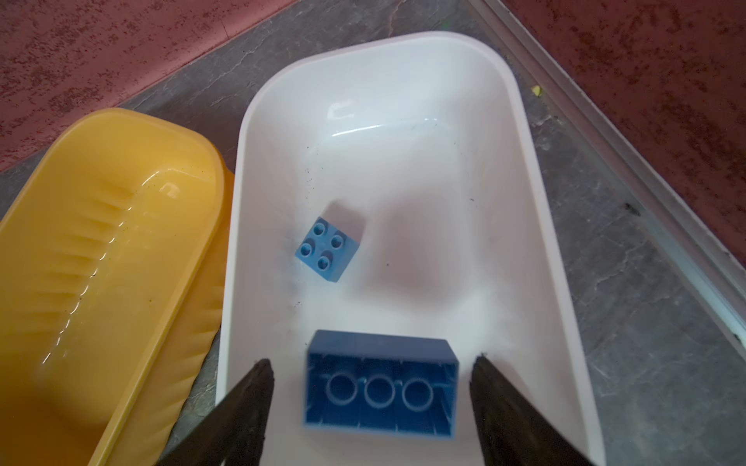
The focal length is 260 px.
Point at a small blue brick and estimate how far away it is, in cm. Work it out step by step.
Pixel: (327, 248)
Endpoints: (306, 236), (347, 264)
Size in pixels = √((347 − 306)² + (264 − 236)²) = 50 px
Physical size ≈ 3.5 cm
Distance = focal length × physical size / size in pixels = 260 × 3.5 / 50 = 18.2 cm
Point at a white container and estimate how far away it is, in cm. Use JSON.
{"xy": [384, 138], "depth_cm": 21.3}
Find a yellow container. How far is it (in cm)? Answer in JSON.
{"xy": [117, 214], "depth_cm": 23.8}
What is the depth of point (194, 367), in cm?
18.5
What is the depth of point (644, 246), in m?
0.168
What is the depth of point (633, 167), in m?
0.225
